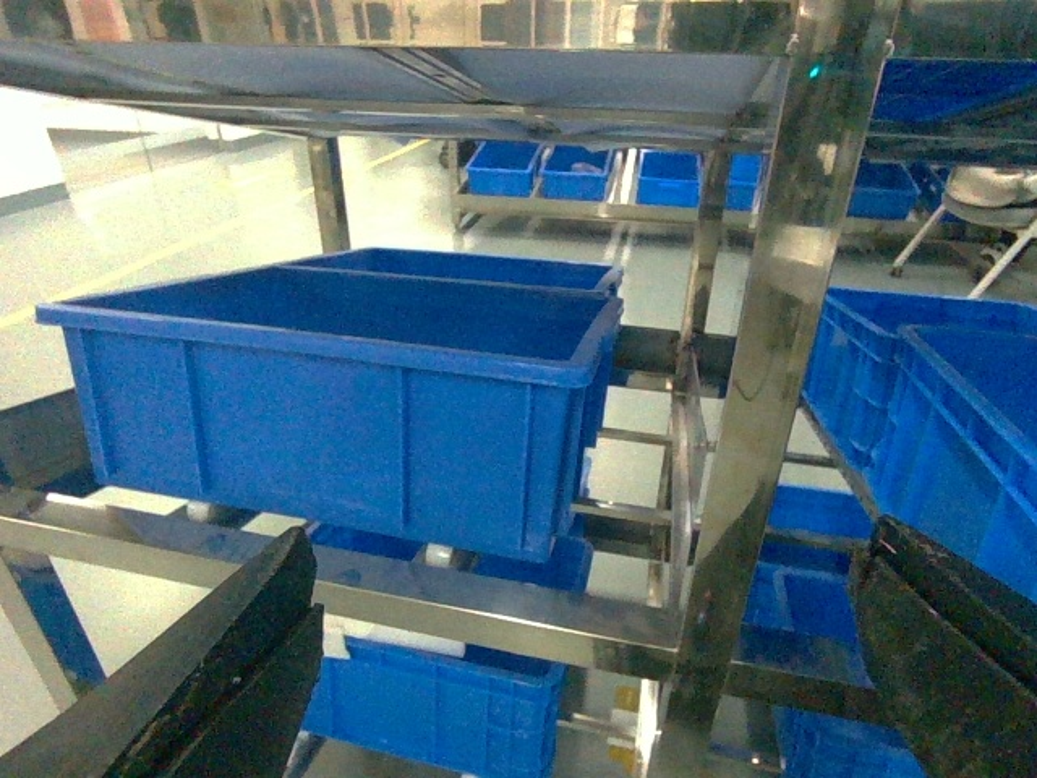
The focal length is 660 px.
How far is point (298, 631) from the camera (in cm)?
9.4
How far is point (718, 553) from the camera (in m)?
0.403
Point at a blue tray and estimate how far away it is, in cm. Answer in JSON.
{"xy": [379, 404], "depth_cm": 51.0}
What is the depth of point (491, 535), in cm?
53.2
